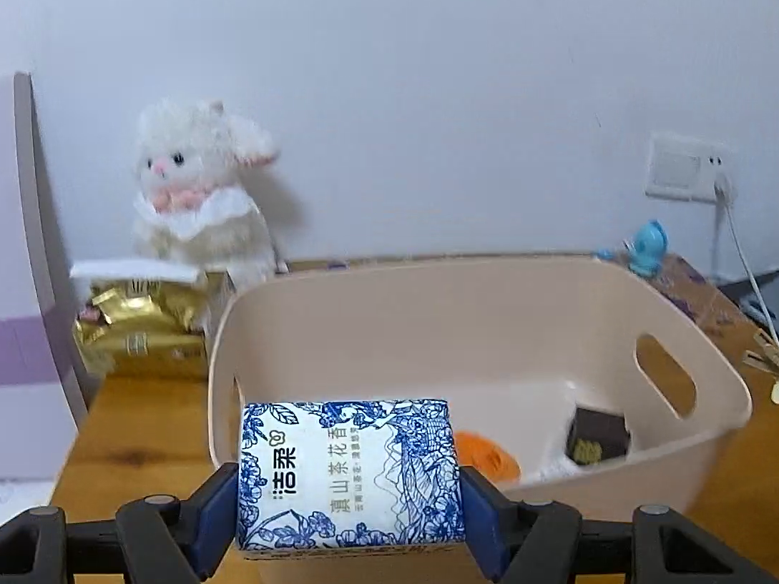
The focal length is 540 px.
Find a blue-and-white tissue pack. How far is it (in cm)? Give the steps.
Position in the image: (355, 476)
Opposite edges: (239, 480), (458, 475)
Size in pixels = √((458 - 239)² + (480 - 475)²) = 219 px
Actual size ≈ 5.9 cm
Depth = focal length × actual size / size in pixels = 540 × 5.9 / 219 = 14.5 cm
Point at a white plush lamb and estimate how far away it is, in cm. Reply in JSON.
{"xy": [192, 209], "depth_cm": 50.0}
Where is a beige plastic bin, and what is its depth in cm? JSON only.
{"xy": [518, 341], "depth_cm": 41.7}
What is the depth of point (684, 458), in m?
0.223
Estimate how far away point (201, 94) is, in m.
0.544
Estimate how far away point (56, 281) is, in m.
0.628
